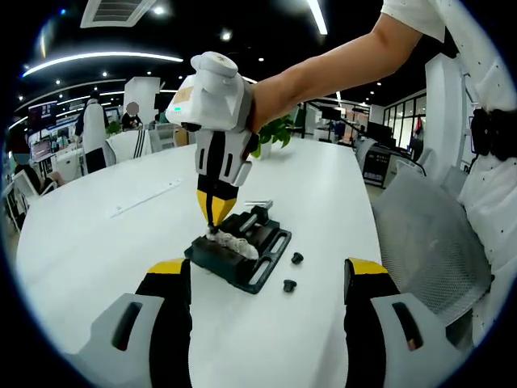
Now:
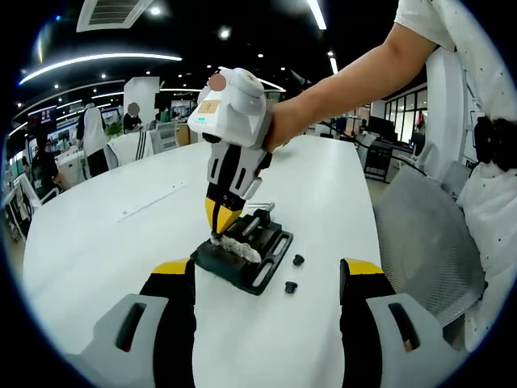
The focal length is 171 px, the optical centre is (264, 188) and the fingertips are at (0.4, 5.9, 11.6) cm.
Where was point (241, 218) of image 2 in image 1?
[238, 215]
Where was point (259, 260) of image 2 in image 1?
[256, 257]
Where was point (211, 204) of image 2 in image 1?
[203, 196]
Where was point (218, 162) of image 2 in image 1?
[204, 152]
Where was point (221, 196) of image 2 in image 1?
[212, 186]
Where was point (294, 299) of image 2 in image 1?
[293, 298]
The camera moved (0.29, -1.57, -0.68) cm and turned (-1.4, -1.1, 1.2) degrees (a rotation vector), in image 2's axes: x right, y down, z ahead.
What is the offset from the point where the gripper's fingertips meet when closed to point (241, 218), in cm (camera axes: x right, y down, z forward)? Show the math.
Same point in image 1: (238, 215)
Lens distortion: small
Without the rotation = (238, 215) rotated by (1.4, 1.1, -1.2) degrees = (242, 211)
Parallax in y = 211 - 218 = -7 px, too small to triangulate
Depth ≈ 34.8 cm
Right of the camera ≈ -4.6 cm
Down from the camera ≈ 6.3 cm
Offset = (right, down, depth) - fingertips = (-4.6, 6.3, 34.8) - (0.4, 5.9, 11.6) = (-5.0, 0.4, 23.2) cm
Between the fingers? no
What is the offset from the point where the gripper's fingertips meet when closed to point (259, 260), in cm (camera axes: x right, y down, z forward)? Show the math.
Same point in image 1: (256, 257)
Lens distortion: small
Without the rotation = (256, 257) rotated by (1.4, 1.1, -1.2) degrees = (261, 252)
Parallax in y = 252 - 260 = -8 px, too small to triangulate
Depth ≈ 23.5 cm
Right of the camera ≈ -0.7 cm
Down from the camera ≈ 10.6 cm
Offset = (right, down, depth) - fingertips = (-0.7, 10.6, 23.5) - (0.4, 5.9, 11.6) = (-1.1, 4.7, 11.9) cm
Between the fingers? no
